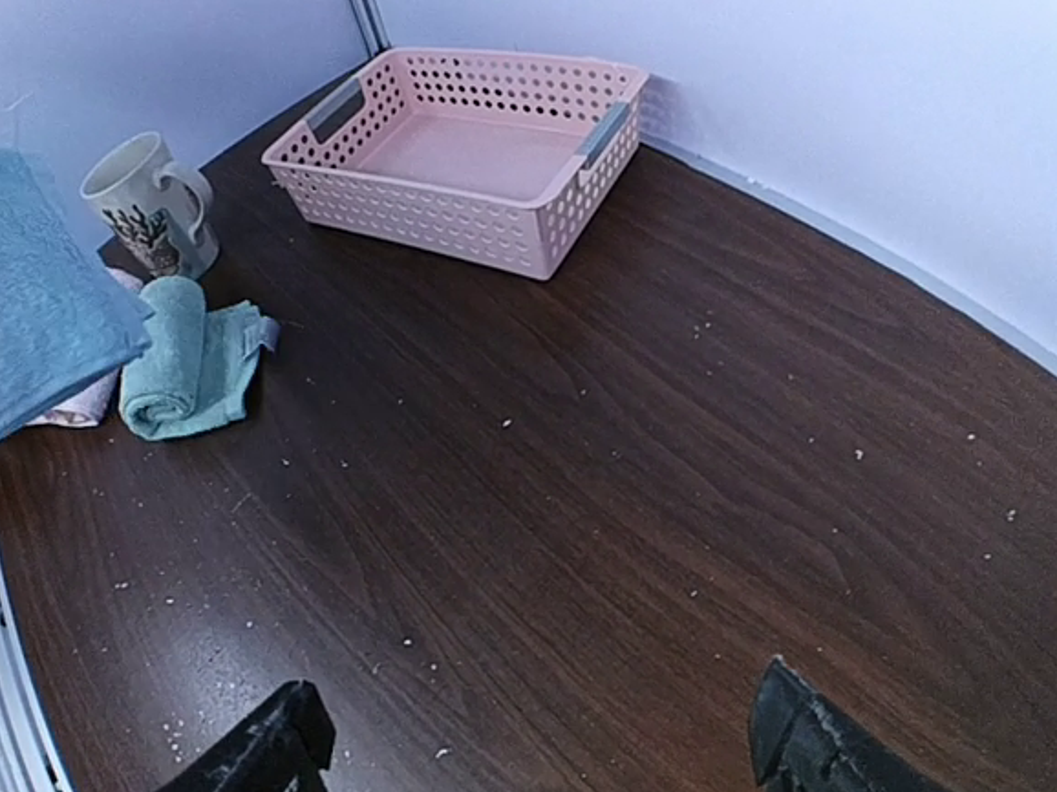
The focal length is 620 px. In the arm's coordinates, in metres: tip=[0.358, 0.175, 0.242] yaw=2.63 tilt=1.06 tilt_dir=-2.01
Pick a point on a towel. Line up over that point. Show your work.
Towel: at (183, 390)
Going straight down, the gripper lands at: (600, 762)
Gap right in the image ~ -0.297 m
Gap up in the image ~ 0.241 m
Image right, in the arm's axes = (cos(yaw), sin(yaw)) = (cos(2.63), sin(2.63)) = (-0.872, 0.490)
Image up, in the arm's axes = (-sin(yaw), cos(yaw)) = (-0.490, -0.872)
Move = gap right * image right + gap up * image up = -0.297 * (-0.872, 0.490) + 0.241 * (-0.490, -0.872) = (0.141, -0.356) m
Goal = tip + move = (0.358, 0.175) + (0.141, -0.356) = (0.499, -0.181) m
Length of the move = sqrt(0.141**2 + (-0.356)**2) = 0.383 m
Lined up already (within 0.02 m)? 0.383 >= 0.02, so no
